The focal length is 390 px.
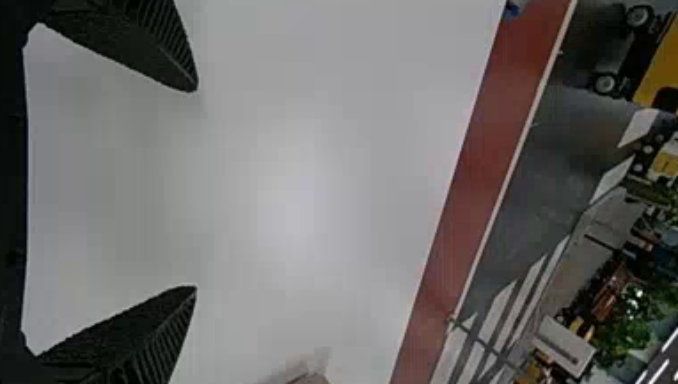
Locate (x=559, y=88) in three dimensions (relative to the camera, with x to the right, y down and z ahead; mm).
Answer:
(1650, -775, 2794)

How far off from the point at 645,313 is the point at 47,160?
11675 mm

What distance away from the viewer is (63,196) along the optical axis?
0.651 feet

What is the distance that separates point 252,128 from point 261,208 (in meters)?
0.07

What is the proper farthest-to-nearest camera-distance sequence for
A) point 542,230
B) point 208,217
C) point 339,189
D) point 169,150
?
point 542,230 > point 339,189 > point 208,217 > point 169,150

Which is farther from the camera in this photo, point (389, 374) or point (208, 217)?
point (389, 374)

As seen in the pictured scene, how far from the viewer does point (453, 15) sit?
340mm

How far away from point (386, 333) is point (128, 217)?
424 mm

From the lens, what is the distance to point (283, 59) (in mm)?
247

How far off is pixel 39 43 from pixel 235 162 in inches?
4.64

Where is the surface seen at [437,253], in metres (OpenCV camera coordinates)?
(0.681, 0.422, 2.635)

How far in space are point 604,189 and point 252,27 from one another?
6720mm

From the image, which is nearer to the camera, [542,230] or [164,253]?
[164,253]

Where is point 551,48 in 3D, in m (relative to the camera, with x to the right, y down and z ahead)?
(1.379, -0.929, 2.430)

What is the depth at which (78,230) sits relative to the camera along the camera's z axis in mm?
211

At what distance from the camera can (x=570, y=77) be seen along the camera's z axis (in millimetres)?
2846

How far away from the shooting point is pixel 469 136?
2222 millimetres

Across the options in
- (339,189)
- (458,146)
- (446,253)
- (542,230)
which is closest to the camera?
(339,189)

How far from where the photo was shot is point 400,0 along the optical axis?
0.29 metres

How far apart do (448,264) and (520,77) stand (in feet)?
4.52

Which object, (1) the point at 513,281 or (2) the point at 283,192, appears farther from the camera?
(1) the point at 513,281

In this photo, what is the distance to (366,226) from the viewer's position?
398 millimetres

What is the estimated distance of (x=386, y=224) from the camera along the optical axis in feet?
1.38
